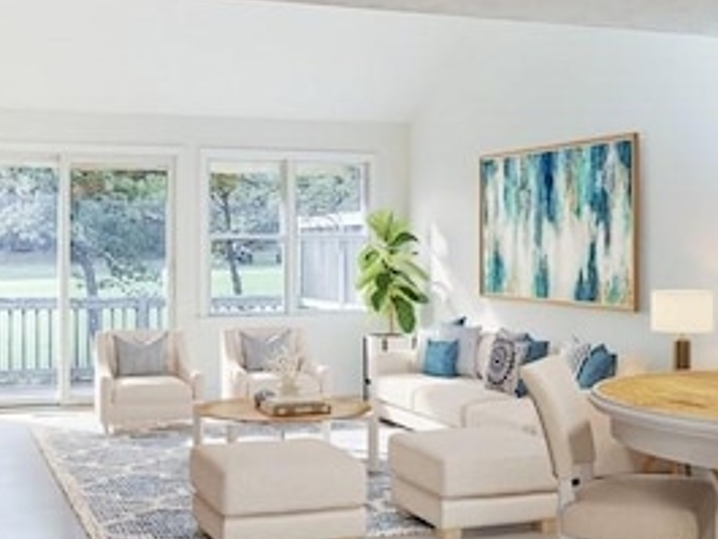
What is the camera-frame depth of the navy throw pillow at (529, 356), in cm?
744.9
